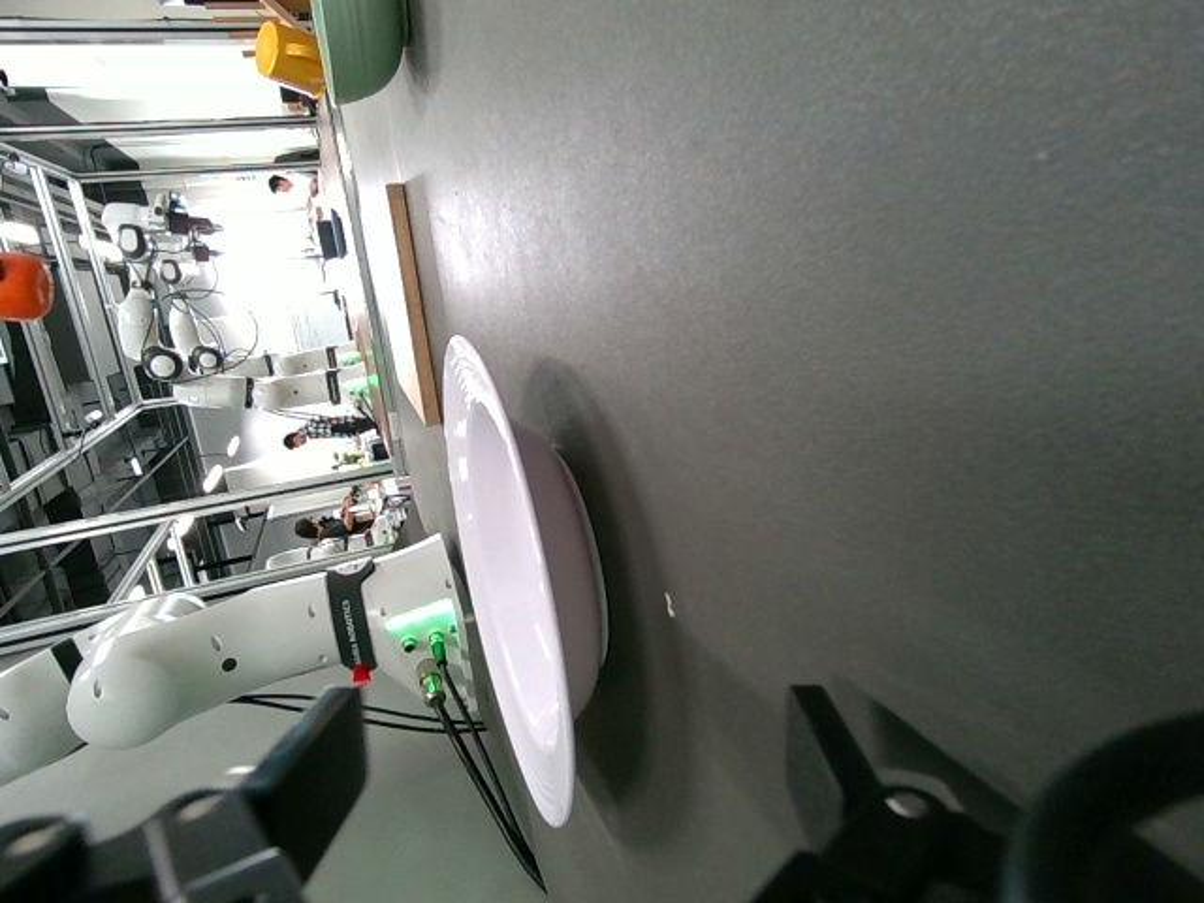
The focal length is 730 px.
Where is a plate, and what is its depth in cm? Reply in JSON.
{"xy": [516, 559], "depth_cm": 38.8}
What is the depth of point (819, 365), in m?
0.138
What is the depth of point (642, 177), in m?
0.195
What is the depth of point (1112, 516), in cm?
8.8
